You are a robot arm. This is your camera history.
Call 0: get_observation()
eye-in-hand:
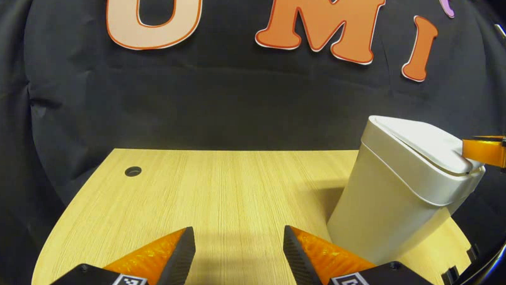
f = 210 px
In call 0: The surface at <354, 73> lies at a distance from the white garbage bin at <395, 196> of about 45cm.
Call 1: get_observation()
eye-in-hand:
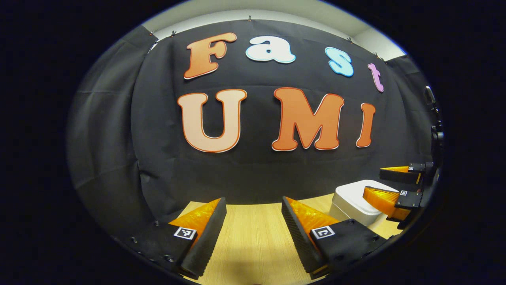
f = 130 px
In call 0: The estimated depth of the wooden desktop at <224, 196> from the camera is 50cm.
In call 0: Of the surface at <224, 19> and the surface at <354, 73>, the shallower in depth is the surface at <224, 19>.
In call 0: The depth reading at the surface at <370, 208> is 28cm.
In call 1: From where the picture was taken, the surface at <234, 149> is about 52cm away.
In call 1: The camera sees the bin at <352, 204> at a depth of 22cm.
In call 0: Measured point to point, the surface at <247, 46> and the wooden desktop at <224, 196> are 44cm apart.
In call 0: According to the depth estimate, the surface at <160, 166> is 55cm from the camera.
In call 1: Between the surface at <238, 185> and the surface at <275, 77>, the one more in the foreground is the surface at <275, 77>.
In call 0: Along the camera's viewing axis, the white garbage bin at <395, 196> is 22cm out.
